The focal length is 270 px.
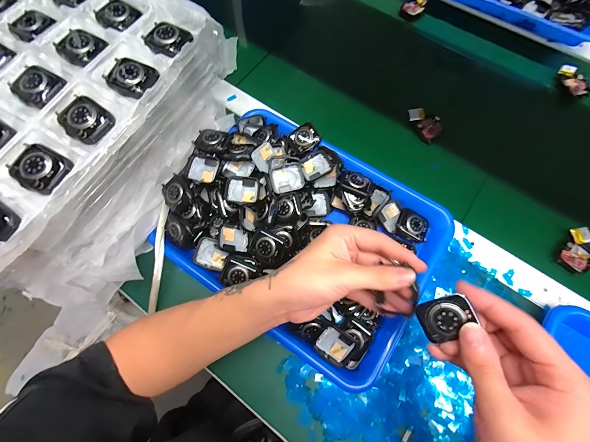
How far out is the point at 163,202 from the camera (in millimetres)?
355

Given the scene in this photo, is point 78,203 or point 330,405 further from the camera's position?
point 330,405

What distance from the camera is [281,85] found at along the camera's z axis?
44.5 centimetres

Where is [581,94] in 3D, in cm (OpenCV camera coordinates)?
(45.4, -20.1, 43.1)

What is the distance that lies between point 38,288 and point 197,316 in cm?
18.7

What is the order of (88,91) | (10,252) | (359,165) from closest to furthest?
(10,252), (88,91), (359,165)

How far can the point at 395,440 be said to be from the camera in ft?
0.978

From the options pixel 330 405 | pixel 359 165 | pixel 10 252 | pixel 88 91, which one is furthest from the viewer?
pixel 359 165

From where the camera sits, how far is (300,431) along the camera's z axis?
304mm

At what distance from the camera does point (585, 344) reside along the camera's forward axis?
1.038ft

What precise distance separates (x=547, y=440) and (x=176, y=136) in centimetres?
40.8

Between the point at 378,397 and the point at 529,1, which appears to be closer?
the point at 378,397

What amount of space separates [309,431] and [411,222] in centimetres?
27.3

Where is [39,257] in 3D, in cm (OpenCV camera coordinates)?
(-23.0, 3.3, 24.5)

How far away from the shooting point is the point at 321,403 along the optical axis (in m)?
0.311

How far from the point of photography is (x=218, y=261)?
0.351 m

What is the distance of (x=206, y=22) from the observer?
27.5cm

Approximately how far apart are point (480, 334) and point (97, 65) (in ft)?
1.324

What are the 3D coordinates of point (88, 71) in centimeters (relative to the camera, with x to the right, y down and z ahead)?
(-19.7, -14.3, 26.0)

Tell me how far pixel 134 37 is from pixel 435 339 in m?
0.395

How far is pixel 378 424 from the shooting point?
0.303m

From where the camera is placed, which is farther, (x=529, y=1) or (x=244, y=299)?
(x=529, y=1)

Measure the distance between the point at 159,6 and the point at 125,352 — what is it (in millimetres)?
357
